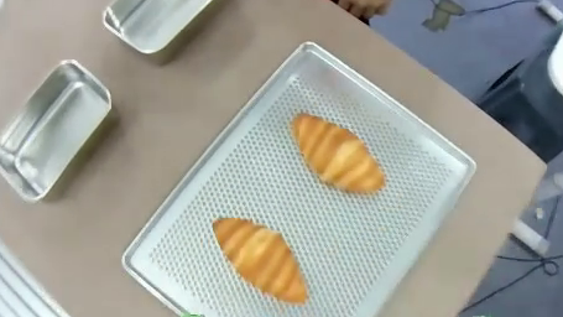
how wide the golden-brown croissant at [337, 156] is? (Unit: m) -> ~0.067 m.
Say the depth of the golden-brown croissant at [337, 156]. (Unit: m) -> ~0.557 m.
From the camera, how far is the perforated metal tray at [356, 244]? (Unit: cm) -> ~58.7 cm.
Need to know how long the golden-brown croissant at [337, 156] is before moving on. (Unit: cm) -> ~13.9 cm.
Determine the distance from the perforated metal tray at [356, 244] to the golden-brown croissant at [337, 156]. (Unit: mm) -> ~119 mm.
